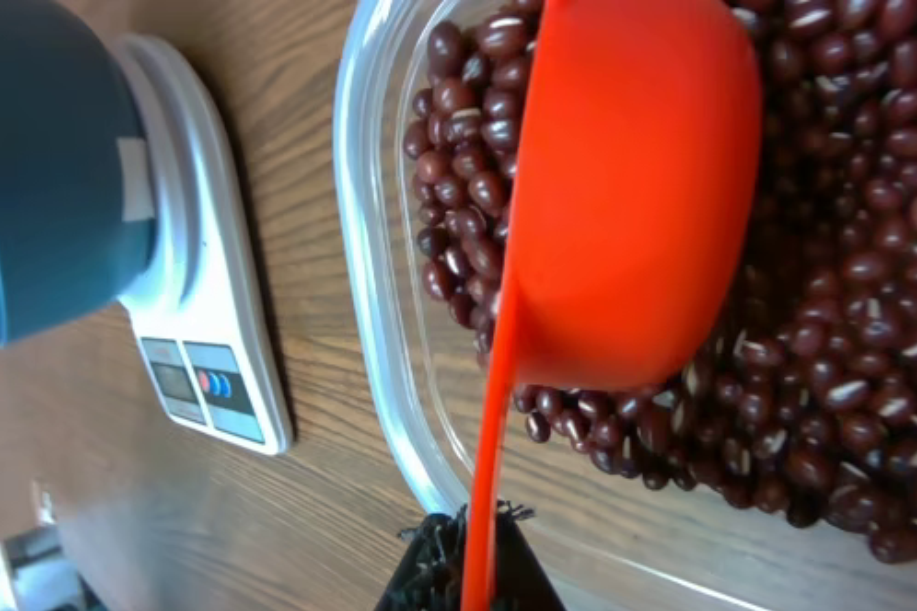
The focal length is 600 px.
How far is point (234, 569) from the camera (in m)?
0.420
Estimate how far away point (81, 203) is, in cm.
23.4
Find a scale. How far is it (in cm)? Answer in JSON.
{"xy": [192, 297], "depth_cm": 30.5}
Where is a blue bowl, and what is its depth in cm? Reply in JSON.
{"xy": [24, 127], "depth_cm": 21.3}
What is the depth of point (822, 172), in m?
0.103
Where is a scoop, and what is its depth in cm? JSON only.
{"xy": [639, 148], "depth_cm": 8.4}
